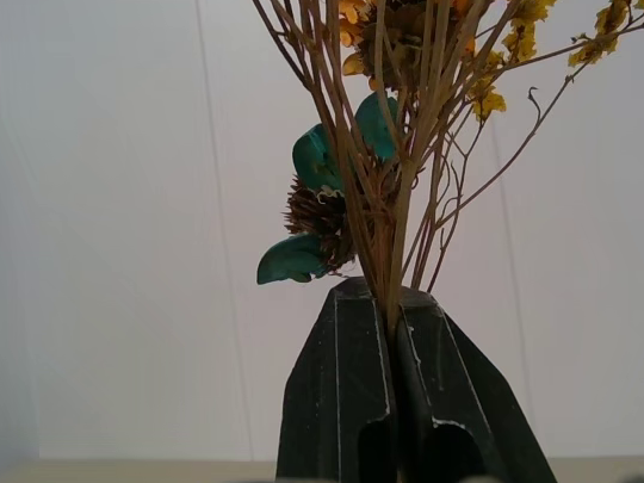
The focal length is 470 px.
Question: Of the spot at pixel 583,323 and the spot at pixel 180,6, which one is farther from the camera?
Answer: the spot at pixel 180,6

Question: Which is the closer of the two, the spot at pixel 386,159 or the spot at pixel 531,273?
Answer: It looks like the spot at pixel 386,159 is nearer.

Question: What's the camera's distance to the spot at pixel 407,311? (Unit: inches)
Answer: That's 2.9 inches.

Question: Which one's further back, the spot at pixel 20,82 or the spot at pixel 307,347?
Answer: Looks like the spot at pixel 20,82.

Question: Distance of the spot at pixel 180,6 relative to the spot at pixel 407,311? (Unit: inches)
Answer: They're about 30.7 inches apart.

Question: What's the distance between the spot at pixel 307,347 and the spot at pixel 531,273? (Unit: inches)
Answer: About 22.2 inches, straight-line.

